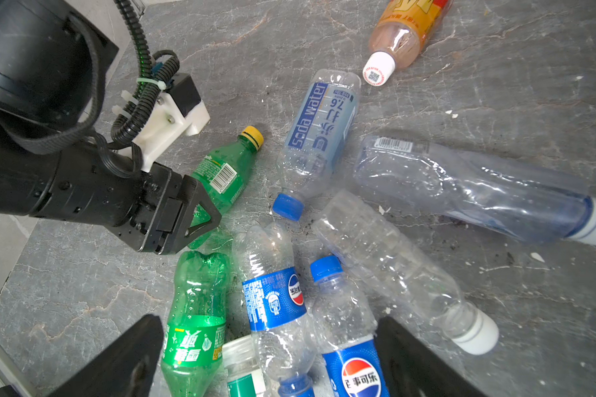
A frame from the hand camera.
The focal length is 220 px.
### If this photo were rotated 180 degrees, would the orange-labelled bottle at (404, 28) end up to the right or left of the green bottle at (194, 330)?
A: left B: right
A: left

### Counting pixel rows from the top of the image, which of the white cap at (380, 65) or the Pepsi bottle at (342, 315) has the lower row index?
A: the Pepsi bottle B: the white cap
B: the white cap

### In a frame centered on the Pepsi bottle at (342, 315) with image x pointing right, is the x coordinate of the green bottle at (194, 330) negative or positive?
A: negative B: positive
A: negative

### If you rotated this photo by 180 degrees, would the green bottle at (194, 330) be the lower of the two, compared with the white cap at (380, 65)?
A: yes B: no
B: no

